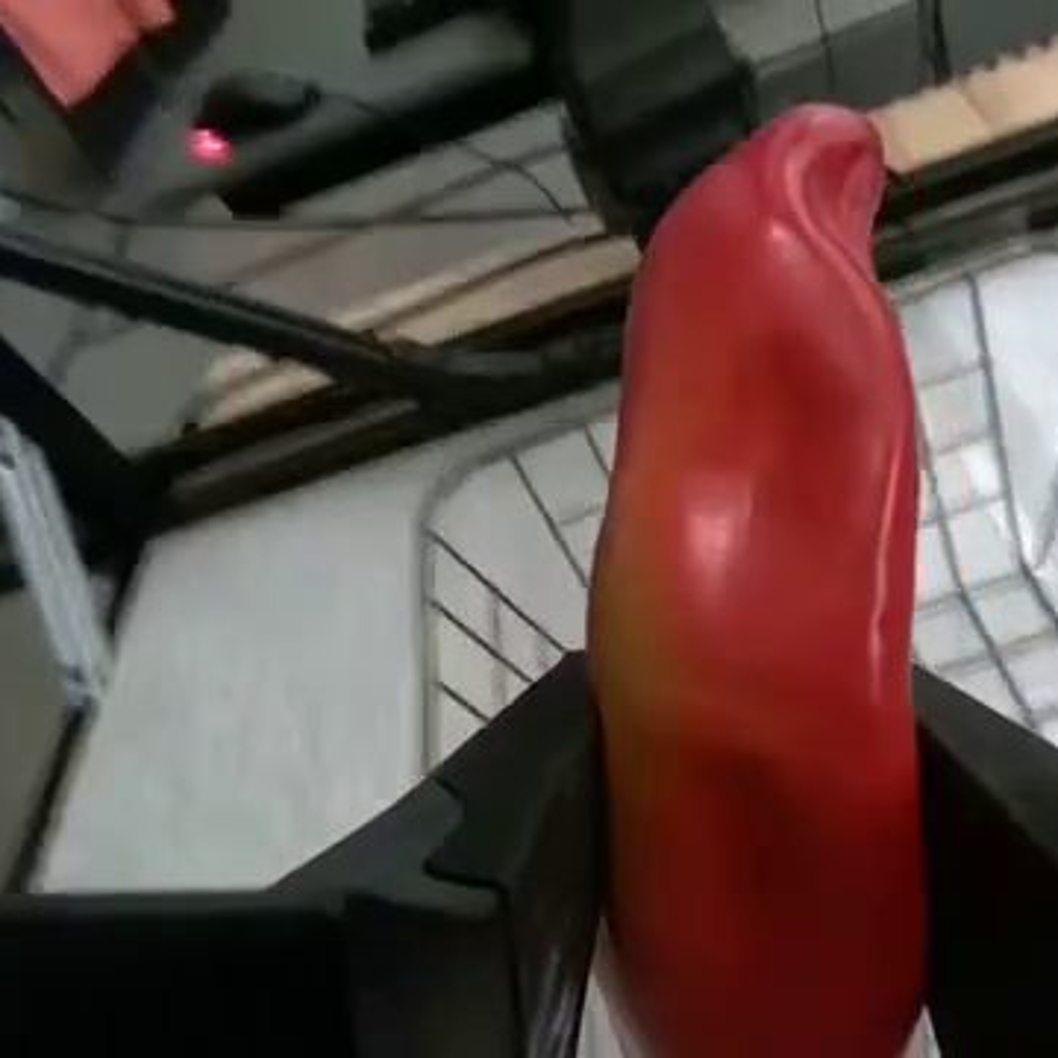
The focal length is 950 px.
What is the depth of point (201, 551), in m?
0.553
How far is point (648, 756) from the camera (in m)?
0.085
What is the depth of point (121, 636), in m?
0.525
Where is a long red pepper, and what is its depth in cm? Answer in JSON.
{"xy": [756, 559], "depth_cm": 8.5}
